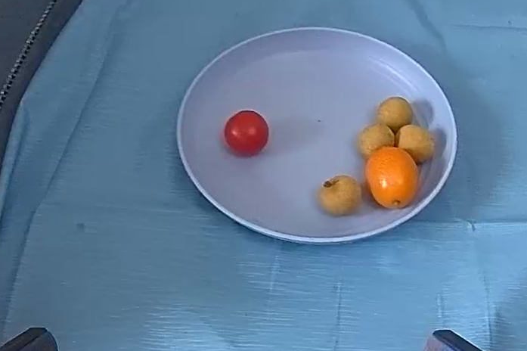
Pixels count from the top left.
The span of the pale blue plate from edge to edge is 19.1 centimeters.
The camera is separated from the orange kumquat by 34.1 centimeters.
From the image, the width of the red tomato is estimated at 3.2 centimeters.
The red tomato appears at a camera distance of 37.5 centimeters.
